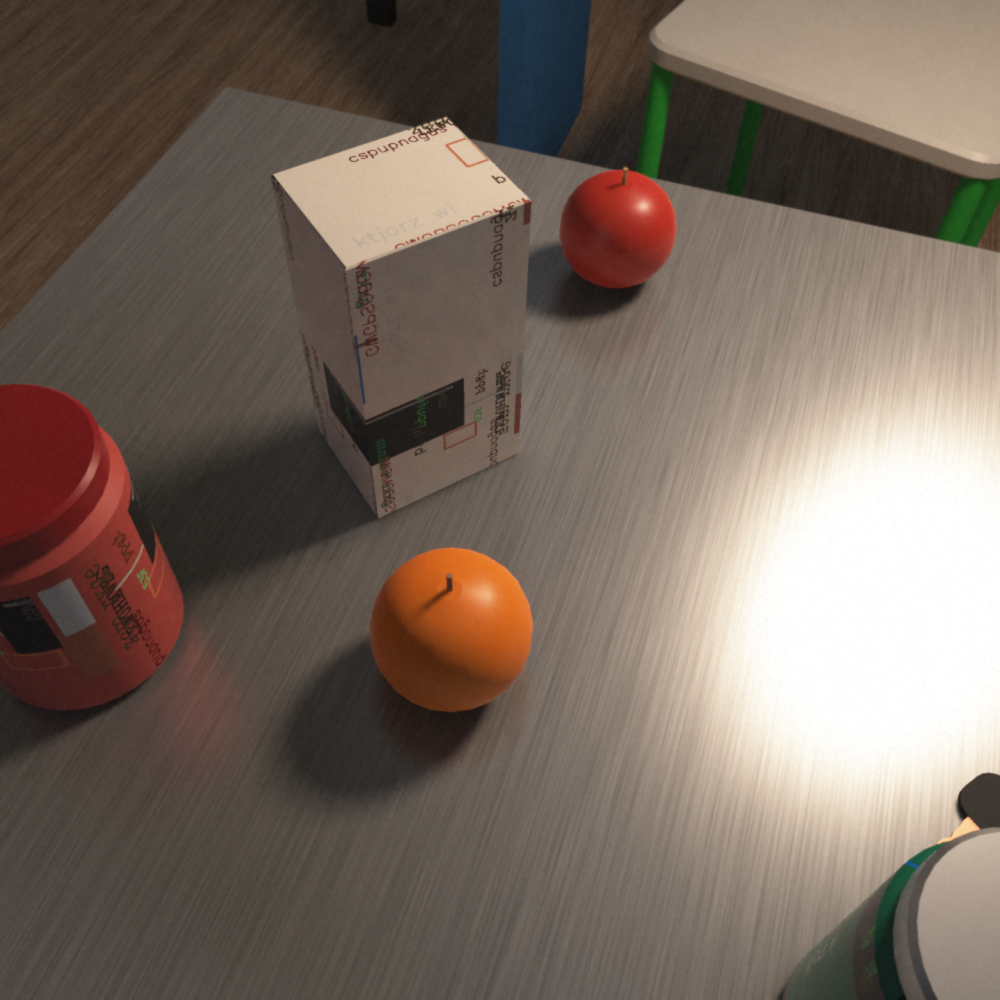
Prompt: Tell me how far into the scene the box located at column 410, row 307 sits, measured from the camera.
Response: 41.0 cm

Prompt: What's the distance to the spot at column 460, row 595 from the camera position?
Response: 40.4 cm

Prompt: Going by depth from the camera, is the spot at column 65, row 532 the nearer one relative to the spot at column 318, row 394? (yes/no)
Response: yes

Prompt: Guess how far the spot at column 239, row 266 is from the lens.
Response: 61.8 cm

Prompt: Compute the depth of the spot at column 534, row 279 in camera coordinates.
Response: 61.5 cm

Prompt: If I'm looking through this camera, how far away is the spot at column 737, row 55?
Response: 115.5 cm

